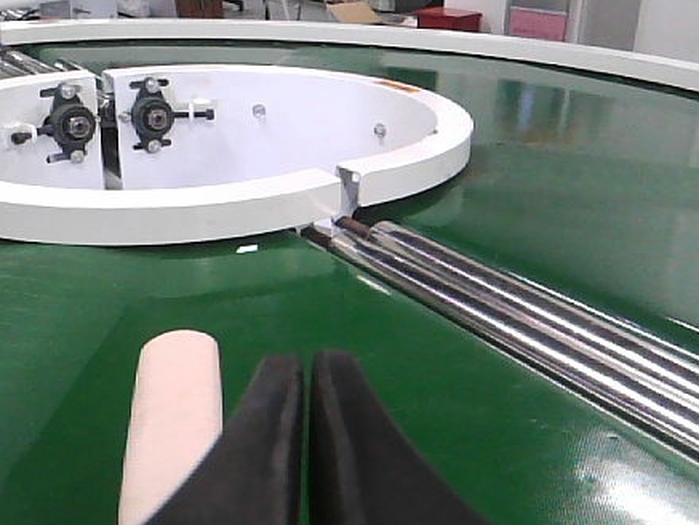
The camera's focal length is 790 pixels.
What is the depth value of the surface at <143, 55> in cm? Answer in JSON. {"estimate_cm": 145.1}
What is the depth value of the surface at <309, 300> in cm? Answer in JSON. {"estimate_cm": 55.4}
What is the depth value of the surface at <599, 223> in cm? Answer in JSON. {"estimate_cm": 72.6}
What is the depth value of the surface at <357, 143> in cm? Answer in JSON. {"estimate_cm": 108.9}
